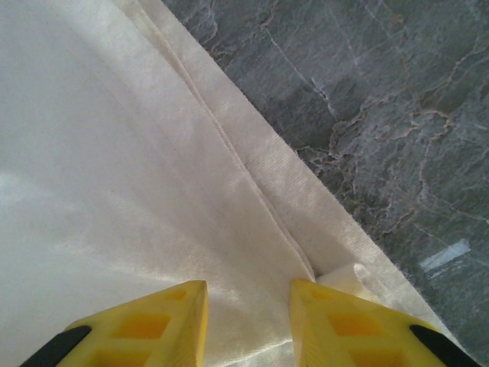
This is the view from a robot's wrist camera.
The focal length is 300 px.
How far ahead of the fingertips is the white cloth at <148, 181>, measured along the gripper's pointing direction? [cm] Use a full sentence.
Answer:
The gripper's remaining advance to be level with the white cloth at <148, 181> is 2.5 cm.
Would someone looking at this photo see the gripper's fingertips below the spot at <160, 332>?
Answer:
No.
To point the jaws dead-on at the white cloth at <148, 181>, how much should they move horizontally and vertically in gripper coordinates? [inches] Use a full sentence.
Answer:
The in-plane displacement from the gripper axis to the white cloth at <148, 181> amounts to 1.4 in left and 1.1 in up.
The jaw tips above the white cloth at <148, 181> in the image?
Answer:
No.
